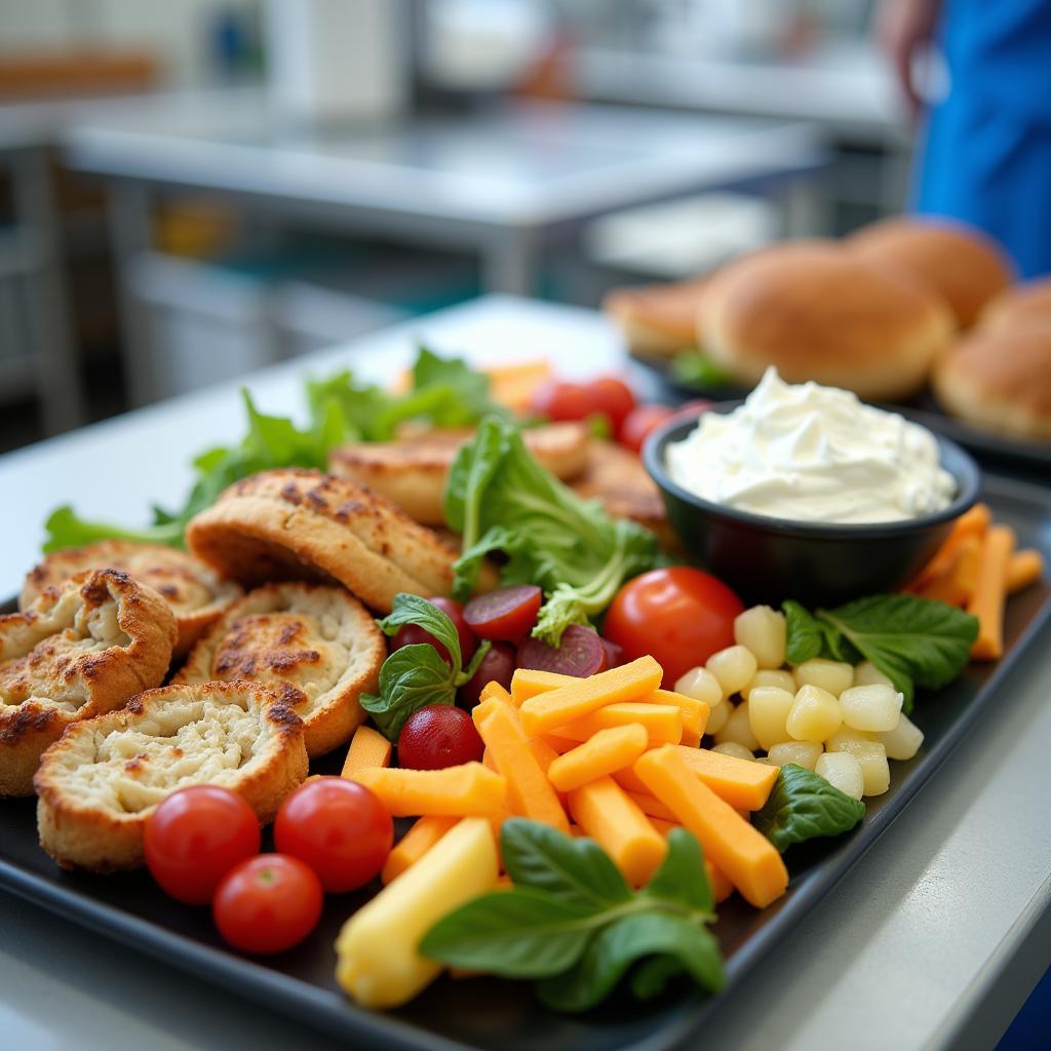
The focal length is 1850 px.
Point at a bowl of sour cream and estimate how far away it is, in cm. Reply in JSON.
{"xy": [809, 491], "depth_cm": 56.2}
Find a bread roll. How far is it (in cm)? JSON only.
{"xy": [822, 320], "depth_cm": 76.4}
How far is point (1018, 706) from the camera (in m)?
0.568
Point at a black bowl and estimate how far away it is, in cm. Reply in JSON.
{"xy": [803, 543], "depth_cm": 55.3}
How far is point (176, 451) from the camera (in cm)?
76.1
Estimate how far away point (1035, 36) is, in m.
0.965
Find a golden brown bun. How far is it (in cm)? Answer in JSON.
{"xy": [160, 764], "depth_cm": 48.0}
